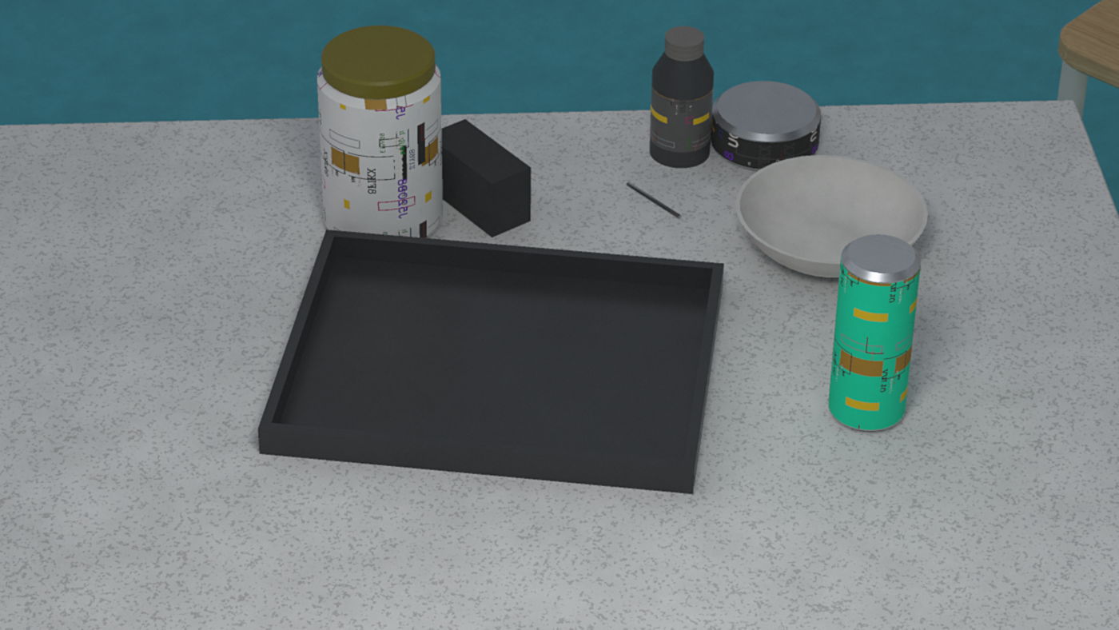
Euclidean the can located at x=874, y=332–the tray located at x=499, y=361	0.28m
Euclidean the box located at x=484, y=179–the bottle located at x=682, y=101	0.17m
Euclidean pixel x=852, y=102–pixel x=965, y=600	1.94m
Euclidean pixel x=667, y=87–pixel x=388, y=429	0.39m
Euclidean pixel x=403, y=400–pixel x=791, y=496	0.28m
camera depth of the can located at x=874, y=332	1.90m
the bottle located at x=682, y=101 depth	2.18m
